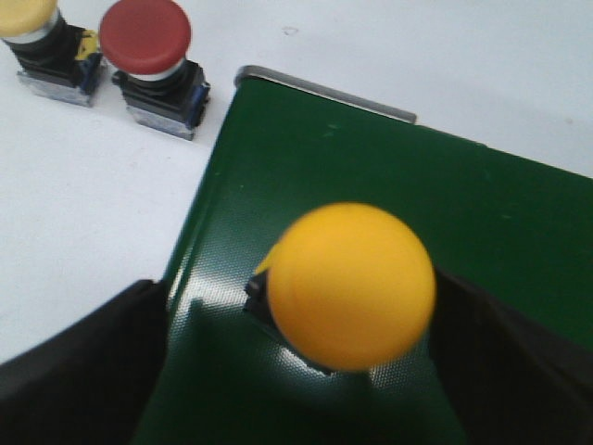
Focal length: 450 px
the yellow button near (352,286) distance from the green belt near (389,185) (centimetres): 9
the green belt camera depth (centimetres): 19
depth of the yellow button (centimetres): 11
